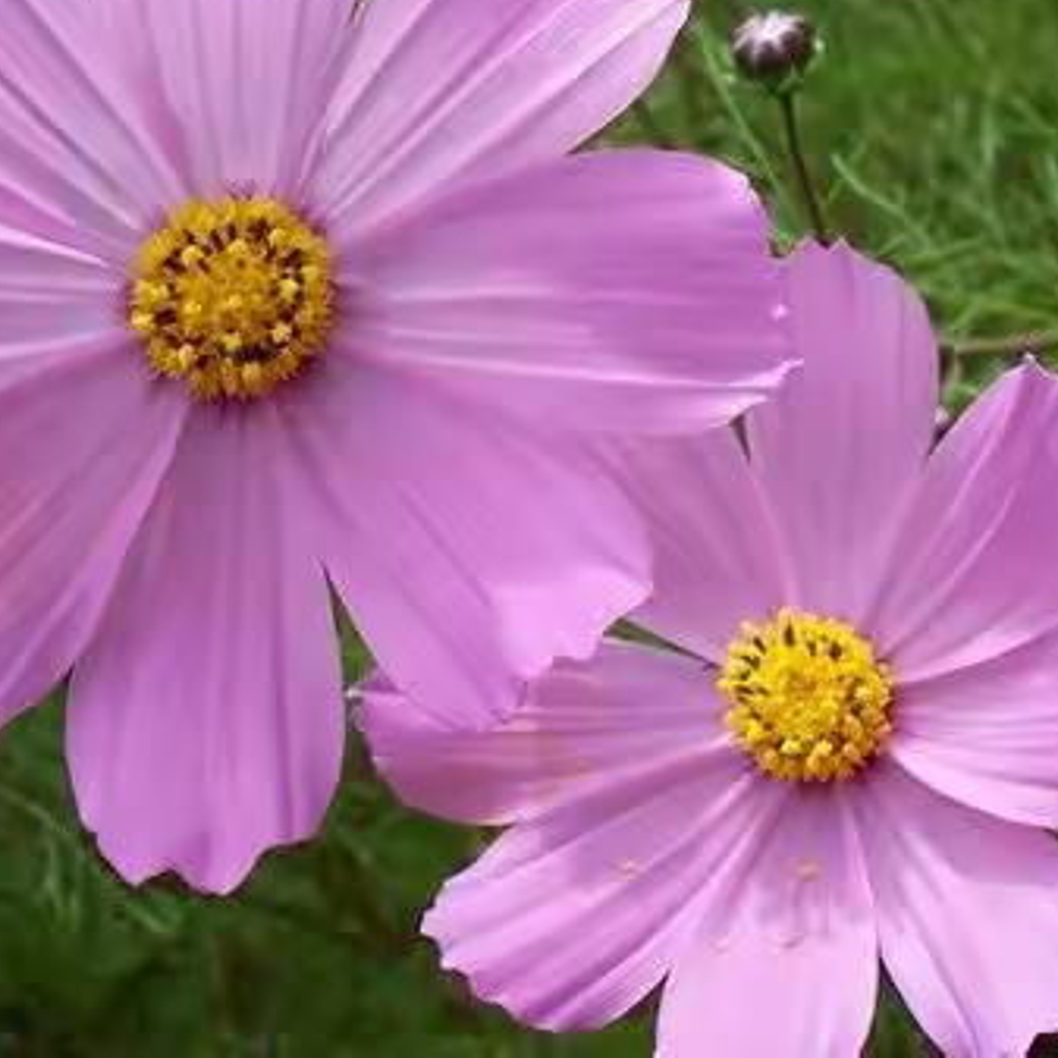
longest extent of the pink petal located at [215, 667]: 4 cm
object width the pink petal located at [215, 667]: 2 cm
Euclidean the flower disc florets located at [233, 296]–the pink petal located at [215, 667]: 3 cm
